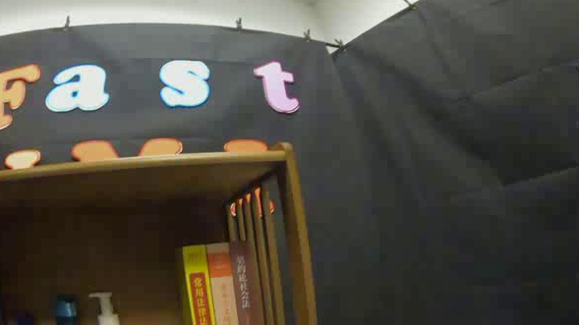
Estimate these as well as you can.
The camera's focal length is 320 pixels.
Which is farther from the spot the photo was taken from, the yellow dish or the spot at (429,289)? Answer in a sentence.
I don't see the yellow dish anywhere in the frame.
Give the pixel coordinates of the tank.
I don't see the tank anywhere in the frame.
